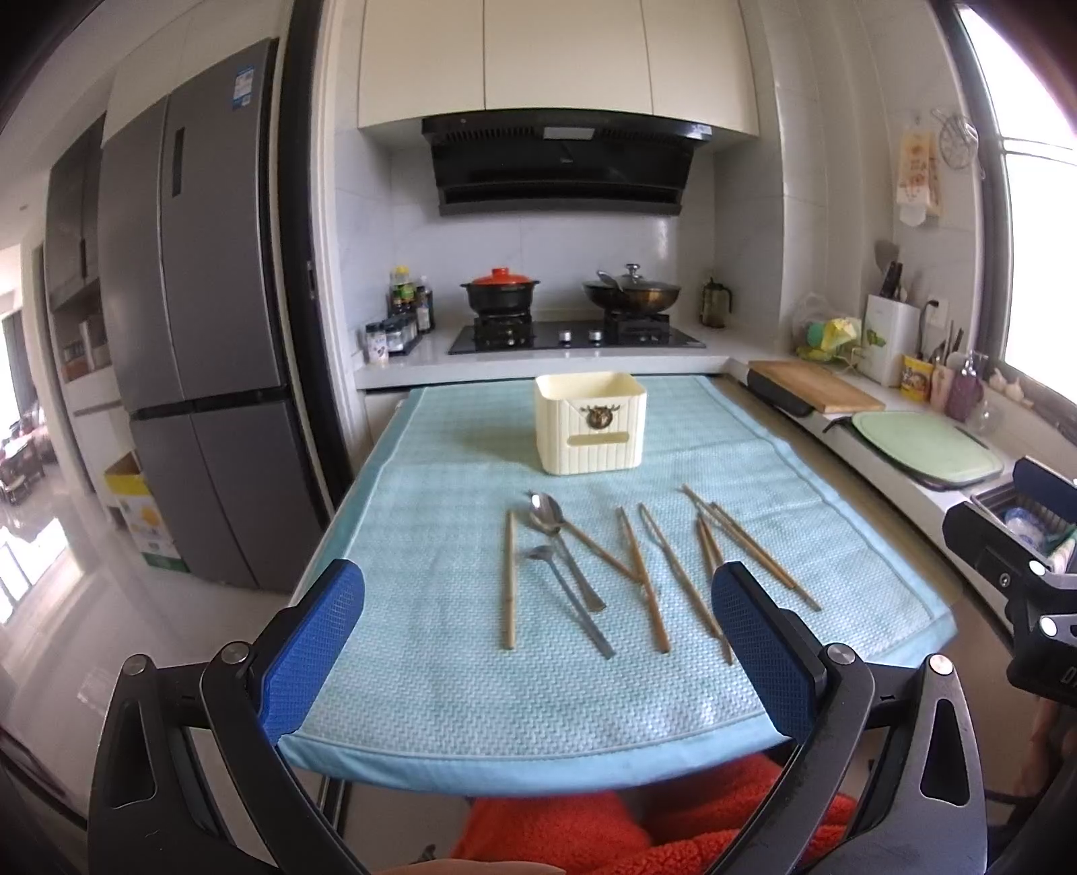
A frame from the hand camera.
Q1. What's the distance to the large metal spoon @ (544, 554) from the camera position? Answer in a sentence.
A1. The large metal spoon @ (544, 554) sits about 483 mm away.

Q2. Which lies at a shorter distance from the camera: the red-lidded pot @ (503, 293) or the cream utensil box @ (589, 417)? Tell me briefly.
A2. The cream utensil box, I think.

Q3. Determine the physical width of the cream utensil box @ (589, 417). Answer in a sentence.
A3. That'd be about 166 mm.

